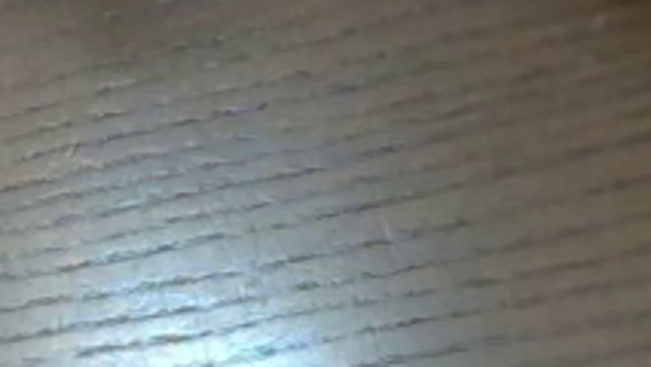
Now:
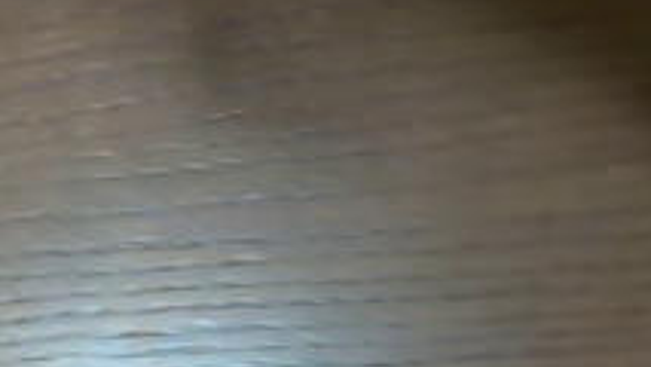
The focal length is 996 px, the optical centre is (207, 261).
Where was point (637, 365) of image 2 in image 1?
[552, 134]
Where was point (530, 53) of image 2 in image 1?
out of view
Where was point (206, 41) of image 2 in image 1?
out of view
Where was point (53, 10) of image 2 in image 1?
out of view
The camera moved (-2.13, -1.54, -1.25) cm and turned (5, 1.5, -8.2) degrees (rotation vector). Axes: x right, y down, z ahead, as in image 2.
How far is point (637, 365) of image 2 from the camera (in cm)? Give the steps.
Same point in image 1: (552, 134)
Lens distortion: small
Without the rotation = (552, 134) rotated by (-5, -1.5, 8.2) degrees = (530, 270)
Shift in x = 530 - 637 = -107 px
Pixels from centre = 530 - 207 = 323 px
Depth = (focal length * move right - pixels from centre * move ahead) / shift = (996 * (-2.13) - 323 * (-1.25)) / (-107) = (-2121.48 - (-403.75)) / (-107) = -1717.73 / (-107) = 16.1 cm
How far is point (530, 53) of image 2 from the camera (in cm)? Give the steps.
Same point in image 1: out of view, so can't triangulate
Estimated depth ≈ 15.1 cm
